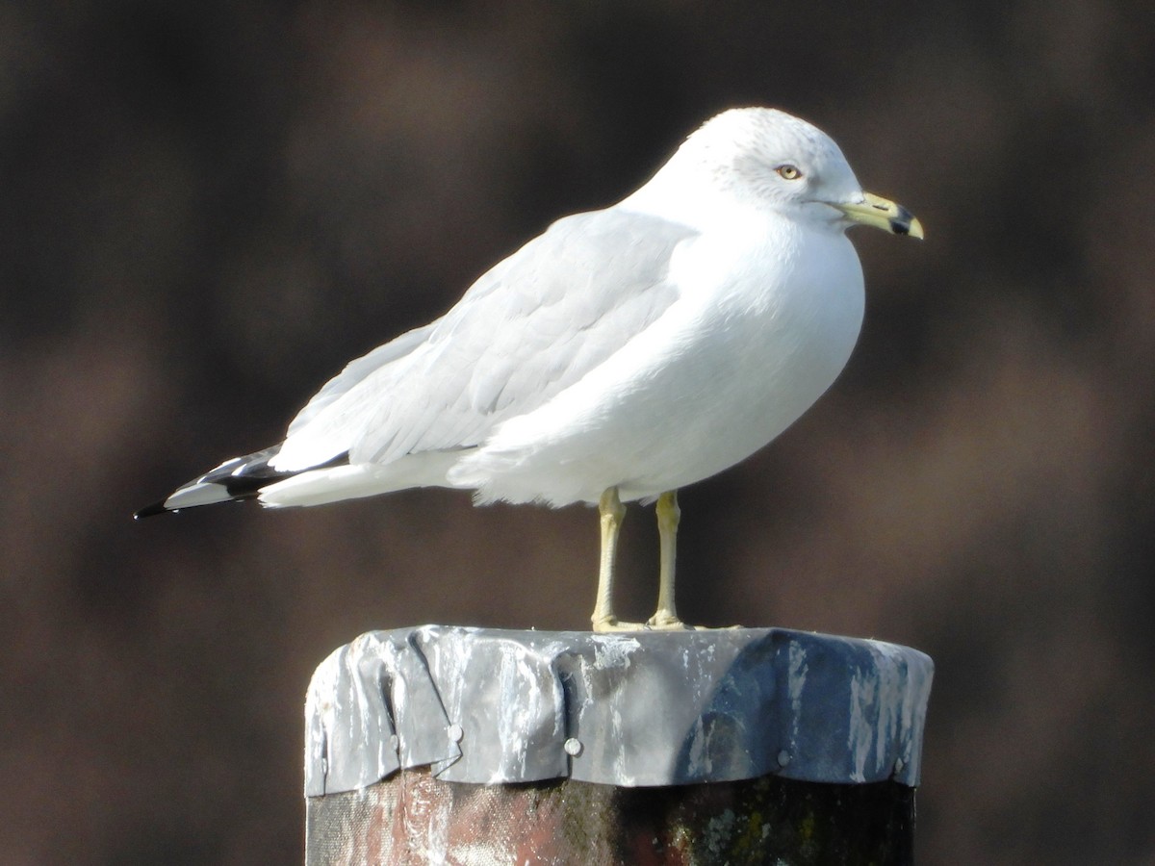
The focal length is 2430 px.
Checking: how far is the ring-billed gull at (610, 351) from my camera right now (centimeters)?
Maybe 119.1 centimeters.
